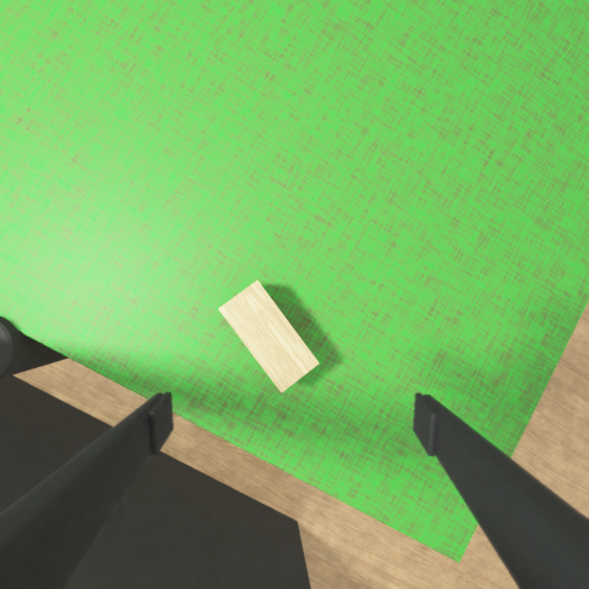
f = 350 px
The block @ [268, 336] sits 418 mm from the camera.
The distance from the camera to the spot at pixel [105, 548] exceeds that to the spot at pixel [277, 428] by 160 mm.
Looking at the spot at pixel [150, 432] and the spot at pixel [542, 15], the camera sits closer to the spot at pixel [150, 432].
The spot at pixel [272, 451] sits 491 mm from the camera.
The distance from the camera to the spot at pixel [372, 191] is 517 mm.
